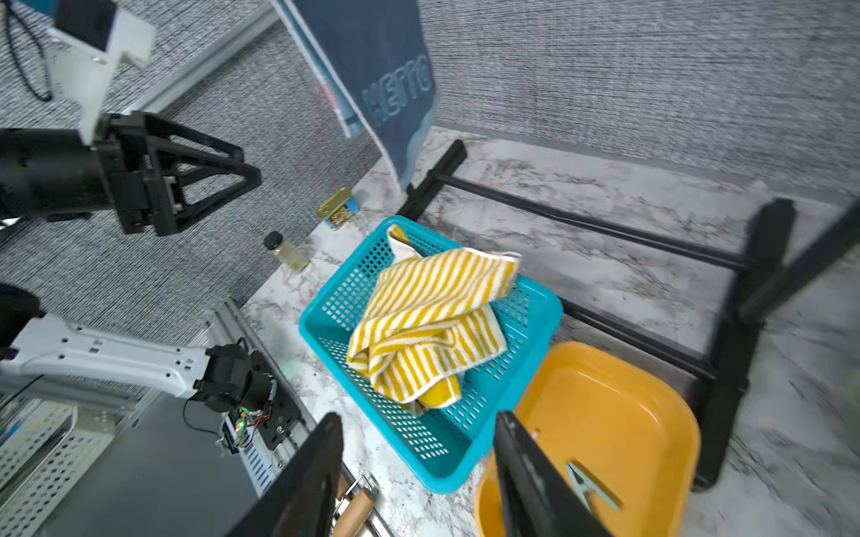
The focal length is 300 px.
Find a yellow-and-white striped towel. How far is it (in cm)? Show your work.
Location: (428, 330)
Opposite edges: (366, 307), (505, 339)
Apparent size = √((505 - 366)² + (339 - 307)²) = 143 px
Physical size ≈ 22.9 cm
Depth = focal length · physical size / apparent size = 300 · 22.9 / 143 = 48.0 cm
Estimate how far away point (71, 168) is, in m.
0.208
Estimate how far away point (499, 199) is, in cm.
64.2
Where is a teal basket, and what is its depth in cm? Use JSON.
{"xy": [440, 442], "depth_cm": 41.4}
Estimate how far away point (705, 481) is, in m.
0.304
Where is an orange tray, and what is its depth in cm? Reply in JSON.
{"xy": [604, 416], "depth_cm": 38.5}
